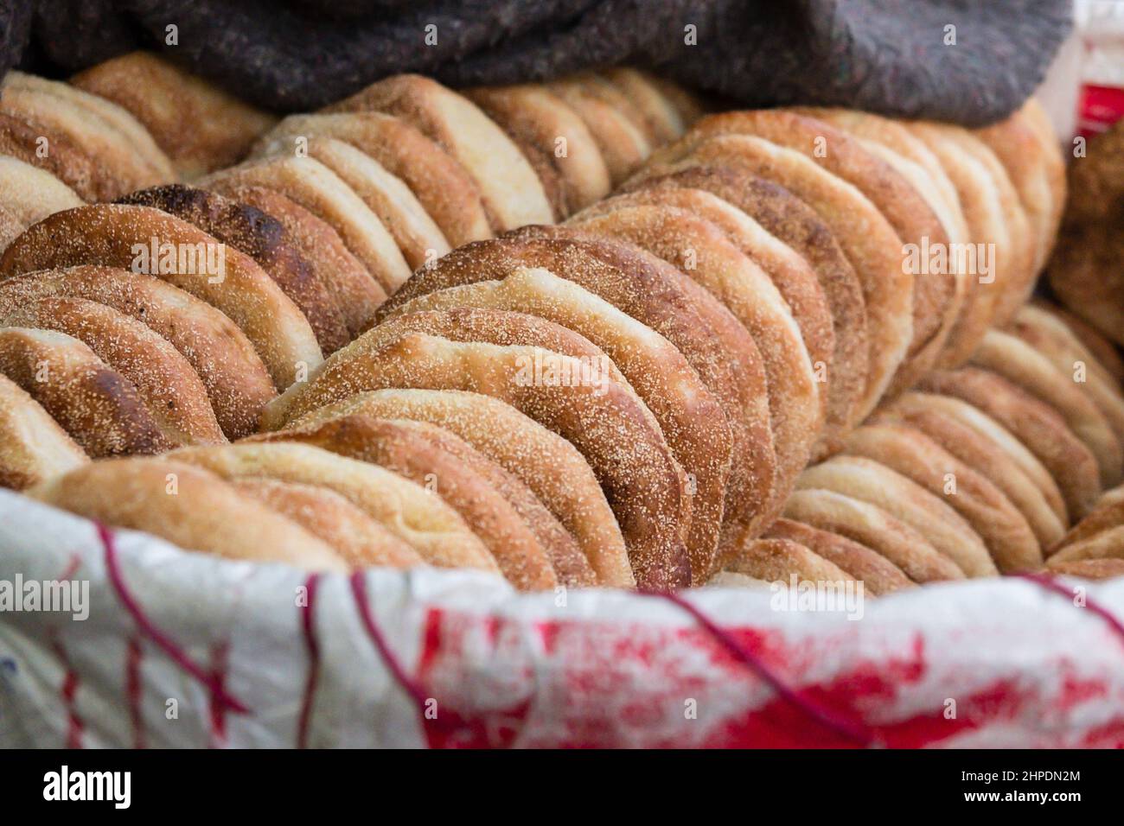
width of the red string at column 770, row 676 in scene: 5 mm
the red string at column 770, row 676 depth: 756 mm
